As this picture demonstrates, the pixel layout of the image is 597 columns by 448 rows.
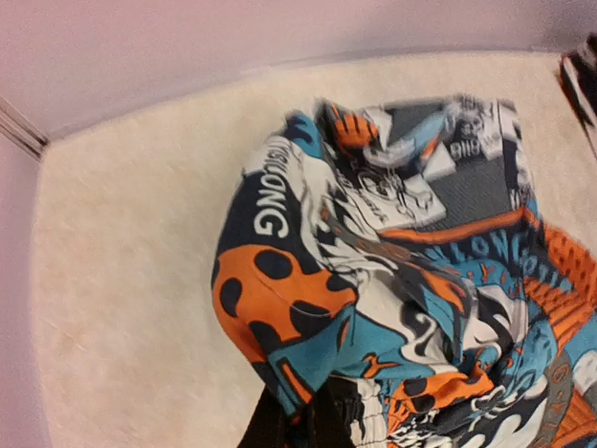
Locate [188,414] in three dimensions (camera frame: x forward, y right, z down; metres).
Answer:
(0.276, -0.109, 0.190)

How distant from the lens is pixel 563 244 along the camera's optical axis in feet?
0.93

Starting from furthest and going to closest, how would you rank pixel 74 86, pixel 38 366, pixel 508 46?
1. pixel 508 46
2. pixel 74 86
3. pixel 38 366

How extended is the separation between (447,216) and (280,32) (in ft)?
0.99

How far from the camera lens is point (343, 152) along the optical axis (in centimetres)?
31.9

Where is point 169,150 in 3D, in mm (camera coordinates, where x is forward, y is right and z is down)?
(366, -155, -88)

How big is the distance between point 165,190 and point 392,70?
32.8cm

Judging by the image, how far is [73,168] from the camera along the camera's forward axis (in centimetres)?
36.8

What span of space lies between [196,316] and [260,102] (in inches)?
10.17

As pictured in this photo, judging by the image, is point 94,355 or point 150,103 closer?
point 94,355

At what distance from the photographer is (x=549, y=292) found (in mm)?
249

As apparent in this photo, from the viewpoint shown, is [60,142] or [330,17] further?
[60,142]

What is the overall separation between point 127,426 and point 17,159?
43.3 centimetres

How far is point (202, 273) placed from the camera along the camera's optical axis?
0.32 m

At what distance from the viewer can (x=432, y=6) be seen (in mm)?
353

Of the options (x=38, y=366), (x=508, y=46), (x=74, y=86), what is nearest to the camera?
(x=38, y=366)

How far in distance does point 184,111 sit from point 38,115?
0.25 metres

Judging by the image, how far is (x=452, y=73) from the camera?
0.39m

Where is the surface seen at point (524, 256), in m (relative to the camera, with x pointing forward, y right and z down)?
(0.283, 0.236, 0.034)

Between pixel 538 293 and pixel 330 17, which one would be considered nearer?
pixel 538 293

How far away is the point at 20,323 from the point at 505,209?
61.1 centimetres

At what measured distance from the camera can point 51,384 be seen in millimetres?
282

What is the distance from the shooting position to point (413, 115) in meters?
0.35
